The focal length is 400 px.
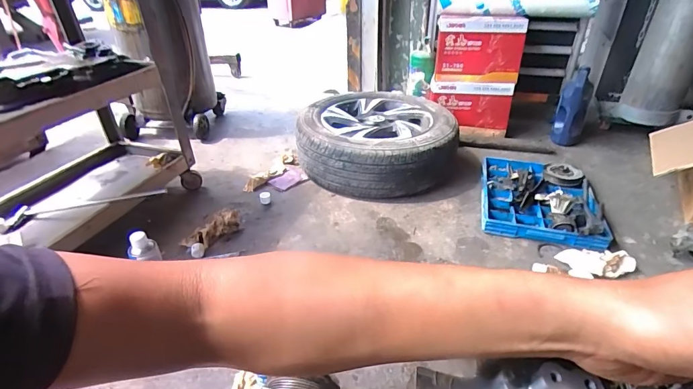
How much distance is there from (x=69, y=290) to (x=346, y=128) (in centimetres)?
136.3

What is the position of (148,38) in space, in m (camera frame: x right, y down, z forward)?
(-0.827, -0.650, 1.648)

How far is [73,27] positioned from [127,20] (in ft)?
0.927

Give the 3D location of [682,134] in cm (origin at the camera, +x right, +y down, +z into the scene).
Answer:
(123.1, -22.0, 145.0)

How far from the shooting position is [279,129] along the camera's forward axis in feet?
6.324

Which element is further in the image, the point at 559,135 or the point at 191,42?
the point at 191,42

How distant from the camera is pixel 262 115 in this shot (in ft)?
7.211

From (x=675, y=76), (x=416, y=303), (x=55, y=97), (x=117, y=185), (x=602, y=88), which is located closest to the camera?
(x=416, y=303)

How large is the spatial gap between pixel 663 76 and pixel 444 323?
2.091 m

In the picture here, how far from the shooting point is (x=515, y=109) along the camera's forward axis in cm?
203.6

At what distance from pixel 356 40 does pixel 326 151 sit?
1.022m

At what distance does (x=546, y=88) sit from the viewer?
2.017 m

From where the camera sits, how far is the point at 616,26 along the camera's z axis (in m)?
1.955

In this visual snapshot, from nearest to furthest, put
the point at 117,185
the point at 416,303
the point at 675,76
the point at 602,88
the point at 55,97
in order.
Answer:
the point at 416,303 → the point at 55,97 → the point at 117,185 → the point at 675,76 → the point at 602,88

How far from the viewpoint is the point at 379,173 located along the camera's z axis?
4.565 ft

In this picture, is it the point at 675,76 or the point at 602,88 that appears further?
the point at 602,88

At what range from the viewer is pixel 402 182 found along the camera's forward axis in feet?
4.660

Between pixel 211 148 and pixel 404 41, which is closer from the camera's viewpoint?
pixel 211 148

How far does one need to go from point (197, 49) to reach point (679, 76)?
2.291 metres

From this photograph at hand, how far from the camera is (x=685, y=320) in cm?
19.1

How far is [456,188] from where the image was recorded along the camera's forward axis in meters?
1.499

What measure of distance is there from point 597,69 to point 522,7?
2.103 ft

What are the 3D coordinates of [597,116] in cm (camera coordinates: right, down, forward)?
(127.0, -39.6, 200.4)
